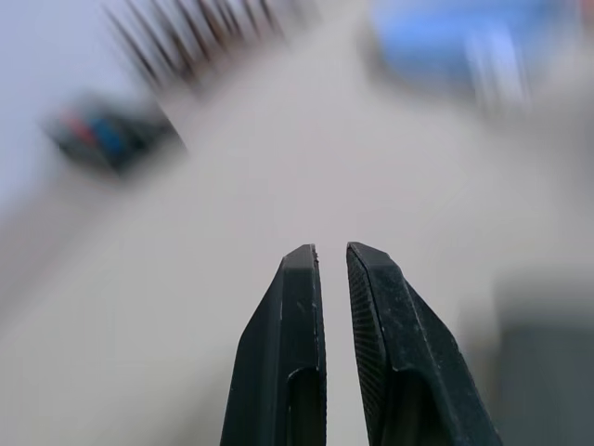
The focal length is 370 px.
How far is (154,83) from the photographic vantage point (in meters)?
0.600

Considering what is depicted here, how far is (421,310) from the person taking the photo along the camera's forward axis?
0.226 feet

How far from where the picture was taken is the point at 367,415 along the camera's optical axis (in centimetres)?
7.2

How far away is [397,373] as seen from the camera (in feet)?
0.191

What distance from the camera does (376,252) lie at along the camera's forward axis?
0.283 feet

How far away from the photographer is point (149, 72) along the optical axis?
59.1cm

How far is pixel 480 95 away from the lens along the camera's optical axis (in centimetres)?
35.0

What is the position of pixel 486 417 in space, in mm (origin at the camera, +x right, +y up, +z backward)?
(28, -29, -54)

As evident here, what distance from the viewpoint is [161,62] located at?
23.50 inches

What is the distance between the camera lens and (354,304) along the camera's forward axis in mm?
81
